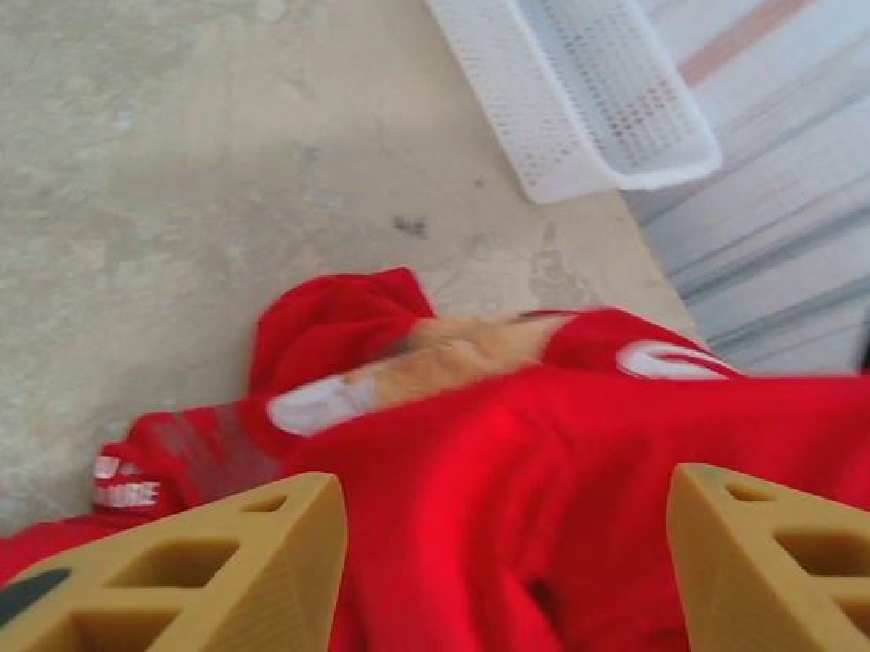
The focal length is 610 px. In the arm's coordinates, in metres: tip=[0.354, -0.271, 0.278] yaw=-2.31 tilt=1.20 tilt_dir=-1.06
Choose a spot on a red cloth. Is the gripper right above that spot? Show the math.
Red cloth: pixel (508, 495)
Where the gripper would land: (112, 625)
Gap right in the image ≈ 0.054 m
Gap up in the image ≈ 0.022 m
Image right, in the arm's axes = (cos(yaw), sin(yaw)) = (cos(-2.31), sin(-2.31)) = (-0.674, -0.739)
Image up, in the arm's axes = (-sin(yaw), cos(yaw)) = (0.739, -0.674)
Move = gap right × image right + gap up × image up = 0.054 × (-0.674, -0.739) + 0.022 × (0.739, -0.674) = (-0.020, -0.055) m
Target = tip + move = (0.354, -0.271) + (-0.020, -0.055) = (0.334, -0.326) m
Distance to move = √((-0.020)² + (-0.055)²) = 0.059 m
Lined up (within 0.02 m)? 0.059 ≥ 0.02, so no
